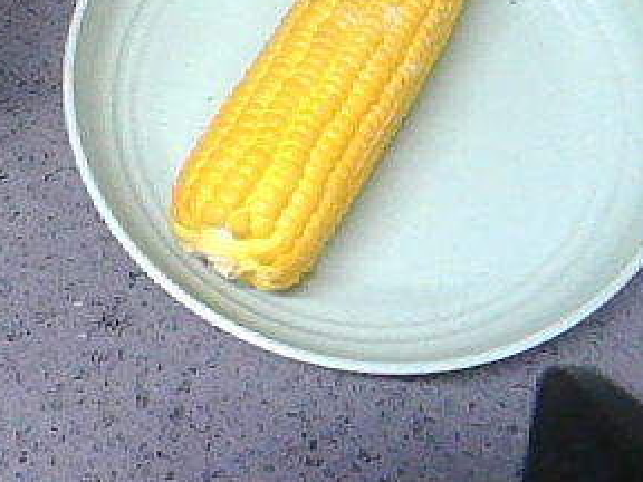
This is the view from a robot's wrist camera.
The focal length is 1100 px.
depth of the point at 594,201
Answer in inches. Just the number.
13.9
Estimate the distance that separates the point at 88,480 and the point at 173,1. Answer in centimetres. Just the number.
15.9
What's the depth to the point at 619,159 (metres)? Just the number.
0.356
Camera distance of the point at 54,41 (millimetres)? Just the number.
376
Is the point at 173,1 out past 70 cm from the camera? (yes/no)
No.
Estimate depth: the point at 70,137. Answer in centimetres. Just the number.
33.3
